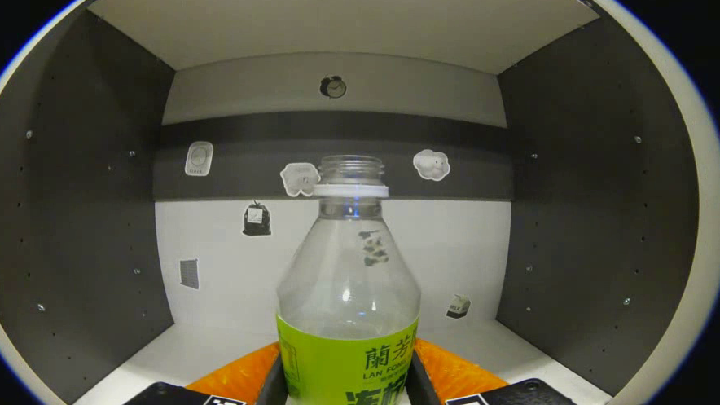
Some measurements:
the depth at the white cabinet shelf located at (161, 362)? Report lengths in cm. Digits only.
17.8
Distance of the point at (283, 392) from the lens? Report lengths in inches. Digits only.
3.5
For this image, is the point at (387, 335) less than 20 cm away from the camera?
yes
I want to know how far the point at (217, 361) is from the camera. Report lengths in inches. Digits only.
8.4
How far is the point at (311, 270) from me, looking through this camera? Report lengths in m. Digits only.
0.090
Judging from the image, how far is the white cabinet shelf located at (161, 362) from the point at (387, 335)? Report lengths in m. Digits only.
0.302
